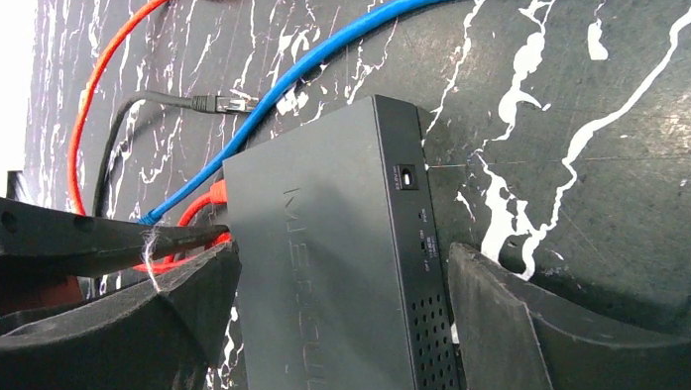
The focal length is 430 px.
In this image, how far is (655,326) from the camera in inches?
4.34

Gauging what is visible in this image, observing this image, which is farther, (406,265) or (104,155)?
(104,155)

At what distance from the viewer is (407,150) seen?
15.4 centimetres

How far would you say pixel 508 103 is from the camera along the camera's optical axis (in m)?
0.138

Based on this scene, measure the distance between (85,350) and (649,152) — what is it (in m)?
0.134

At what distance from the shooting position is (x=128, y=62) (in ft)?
1.200

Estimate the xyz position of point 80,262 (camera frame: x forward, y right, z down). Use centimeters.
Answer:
(18.1, -10.9, 2.8)

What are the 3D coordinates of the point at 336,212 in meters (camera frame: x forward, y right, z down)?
(0.158, -0.003, 0.006)

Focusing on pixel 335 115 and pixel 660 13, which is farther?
pixel 335 115

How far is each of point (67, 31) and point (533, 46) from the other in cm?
52.5

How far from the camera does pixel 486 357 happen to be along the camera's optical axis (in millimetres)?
103

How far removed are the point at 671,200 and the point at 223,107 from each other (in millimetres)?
225

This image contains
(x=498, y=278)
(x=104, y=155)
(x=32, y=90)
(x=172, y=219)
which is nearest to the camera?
(x=498, y=278)

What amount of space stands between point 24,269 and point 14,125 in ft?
2.145

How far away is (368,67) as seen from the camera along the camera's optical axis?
180 millimetres

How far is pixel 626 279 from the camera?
0.377 feet

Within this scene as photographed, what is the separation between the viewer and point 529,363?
0.076 meters

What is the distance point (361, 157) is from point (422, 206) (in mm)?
28

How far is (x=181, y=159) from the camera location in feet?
0.986

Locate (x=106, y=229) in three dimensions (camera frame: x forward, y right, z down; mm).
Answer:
(189, -103, 15)

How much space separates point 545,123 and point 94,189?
1.413ft

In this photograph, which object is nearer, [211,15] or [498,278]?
[498,278]

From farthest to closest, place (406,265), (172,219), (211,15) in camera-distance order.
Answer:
(172,219) → (211,15) → (406,265)
